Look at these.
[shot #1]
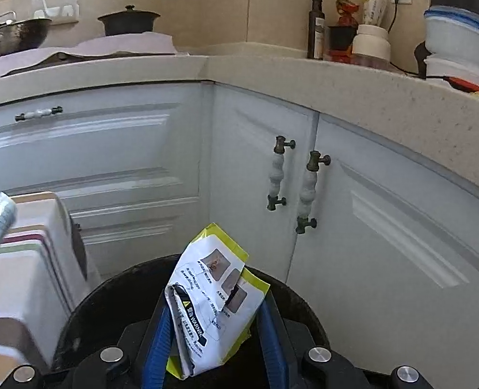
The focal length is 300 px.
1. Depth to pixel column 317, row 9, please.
Around 28.3 inches.
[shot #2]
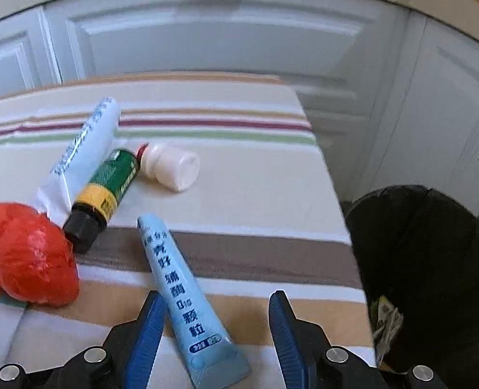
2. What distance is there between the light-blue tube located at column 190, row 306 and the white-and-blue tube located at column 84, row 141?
Around 5.2 inches, point to point.
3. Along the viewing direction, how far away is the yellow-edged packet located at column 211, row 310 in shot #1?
It's about 4.1 inches away.
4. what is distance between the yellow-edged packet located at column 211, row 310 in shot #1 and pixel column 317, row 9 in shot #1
Straight line: 34.7 inches.
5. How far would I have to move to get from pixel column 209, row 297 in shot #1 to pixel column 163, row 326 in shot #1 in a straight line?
approx 1.0 inches
